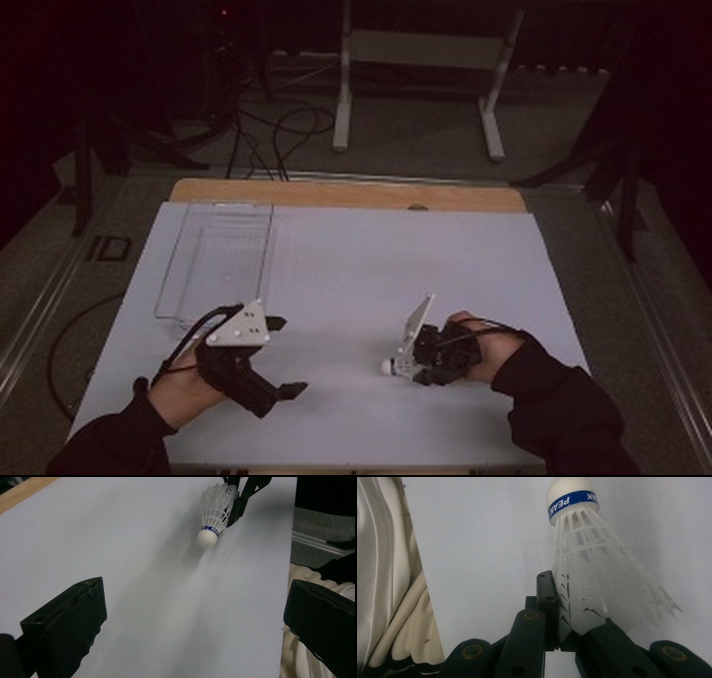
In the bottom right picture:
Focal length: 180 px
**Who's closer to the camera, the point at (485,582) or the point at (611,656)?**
the point at (611,656)

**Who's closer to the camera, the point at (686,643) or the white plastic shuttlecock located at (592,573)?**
the white plastic shuttlecock located at (592,573)

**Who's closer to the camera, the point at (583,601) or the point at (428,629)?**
the point at (583,601)

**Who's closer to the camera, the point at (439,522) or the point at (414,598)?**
the point at (439,522)

